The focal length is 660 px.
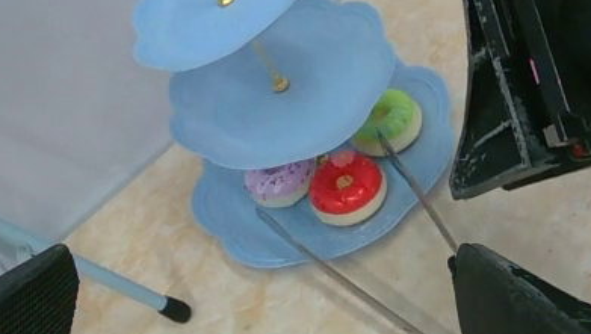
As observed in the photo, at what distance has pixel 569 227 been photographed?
49.3cm

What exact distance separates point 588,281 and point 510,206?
8.6 centimetres

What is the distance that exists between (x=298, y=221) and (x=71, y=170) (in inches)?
11.50

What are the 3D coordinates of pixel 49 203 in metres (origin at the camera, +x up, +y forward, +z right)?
(-0.041, 0.726, -0.280)

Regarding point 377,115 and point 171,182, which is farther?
point 171,182

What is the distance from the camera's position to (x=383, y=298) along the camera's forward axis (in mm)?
516

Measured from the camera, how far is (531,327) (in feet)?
0.352

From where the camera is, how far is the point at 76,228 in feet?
2.391

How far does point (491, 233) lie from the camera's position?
517 mm

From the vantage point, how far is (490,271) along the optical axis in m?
0.127

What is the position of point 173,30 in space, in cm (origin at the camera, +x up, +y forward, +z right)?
(10.2, 48.8, -9.2)

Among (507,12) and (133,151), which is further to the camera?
(133,151)

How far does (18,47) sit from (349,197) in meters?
0.363

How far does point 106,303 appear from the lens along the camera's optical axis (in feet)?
2.063

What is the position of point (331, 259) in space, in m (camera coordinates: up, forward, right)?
(-0.079, 0.559, 0.030)

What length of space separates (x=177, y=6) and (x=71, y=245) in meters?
0.331

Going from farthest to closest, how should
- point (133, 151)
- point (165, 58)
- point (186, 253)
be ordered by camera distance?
point (133, 151) > point (186, 253) > point (165, 58)

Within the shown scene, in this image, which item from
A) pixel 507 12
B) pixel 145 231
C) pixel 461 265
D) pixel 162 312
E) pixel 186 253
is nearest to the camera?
pixel 461 265

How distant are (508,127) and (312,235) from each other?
275 millimetres

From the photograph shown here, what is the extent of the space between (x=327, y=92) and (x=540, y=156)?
0.252 m

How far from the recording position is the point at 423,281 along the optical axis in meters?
0.512

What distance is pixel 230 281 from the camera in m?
0.585

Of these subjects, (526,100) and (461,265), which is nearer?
(461,265)
